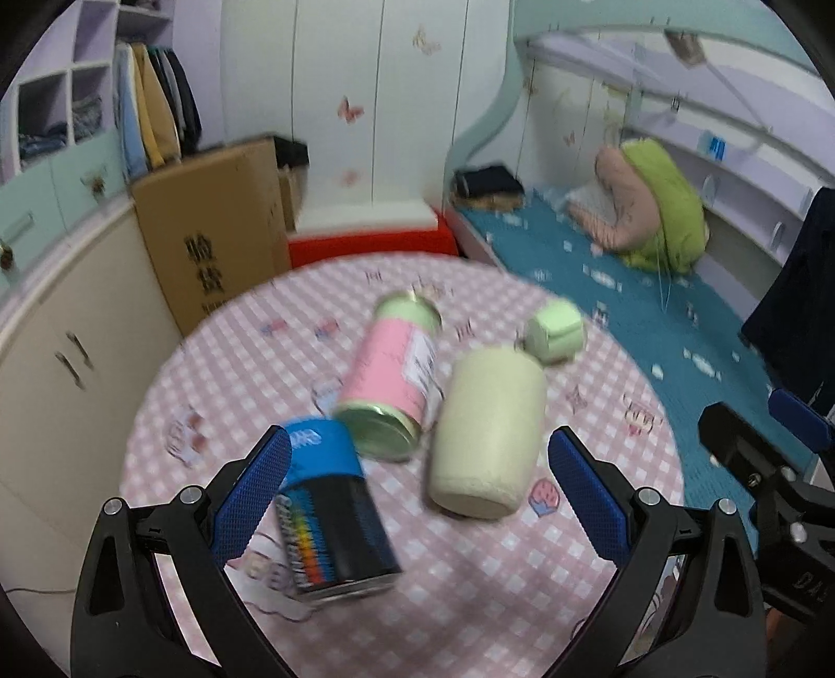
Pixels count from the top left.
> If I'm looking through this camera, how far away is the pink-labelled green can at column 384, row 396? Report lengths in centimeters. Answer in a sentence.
In this image, the depth of the pink-labelled green can at column 384, row 396 is roughly 21.2 cm.
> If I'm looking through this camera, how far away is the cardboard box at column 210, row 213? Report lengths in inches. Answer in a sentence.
The z-distance from the camera to the cardboard box at column 210, row 213 is 30.4 in.
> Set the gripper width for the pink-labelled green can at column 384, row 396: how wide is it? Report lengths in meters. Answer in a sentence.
From the image, the width of the pink-labelled green can at column 384, row 396 is estimated at 0.063 m.
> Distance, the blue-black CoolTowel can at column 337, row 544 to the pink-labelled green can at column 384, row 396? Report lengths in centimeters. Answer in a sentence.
As the crow flies, the blue-black CoolTowel can at column 337, row 544 to the pink-labelled green can at column 384, row 396 is 10.2 cm.
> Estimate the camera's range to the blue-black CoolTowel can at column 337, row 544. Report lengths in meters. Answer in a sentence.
The blue-black CoolTowel can at column 337, row 544 lies at roughly 0.138 m from the camera.
